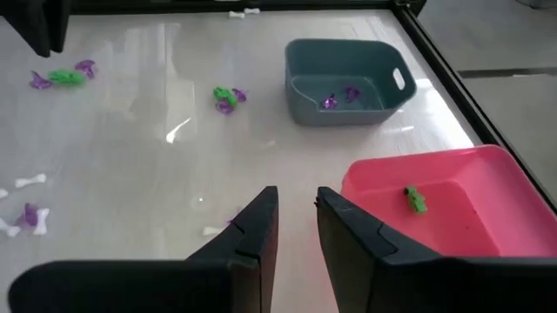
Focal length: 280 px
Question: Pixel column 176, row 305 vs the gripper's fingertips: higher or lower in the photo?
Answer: Lower.

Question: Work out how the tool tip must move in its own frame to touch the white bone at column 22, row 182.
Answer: Left: 265 mm, down: 68 mm and forward: 156 mm.

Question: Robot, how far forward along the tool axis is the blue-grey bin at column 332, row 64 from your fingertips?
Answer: Approximately 314 mm.

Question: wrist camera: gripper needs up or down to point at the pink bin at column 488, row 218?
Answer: Down.

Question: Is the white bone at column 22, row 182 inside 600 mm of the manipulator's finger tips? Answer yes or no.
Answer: Yes.

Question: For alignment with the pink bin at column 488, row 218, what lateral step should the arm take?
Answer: Right: 224 mm.

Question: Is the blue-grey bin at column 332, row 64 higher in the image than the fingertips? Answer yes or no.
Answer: Yes.

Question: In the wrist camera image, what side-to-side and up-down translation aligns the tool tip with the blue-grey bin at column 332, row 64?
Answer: Right: 65 mm and up: 35 mm.

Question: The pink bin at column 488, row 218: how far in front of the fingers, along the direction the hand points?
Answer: Approximately 172 mm.

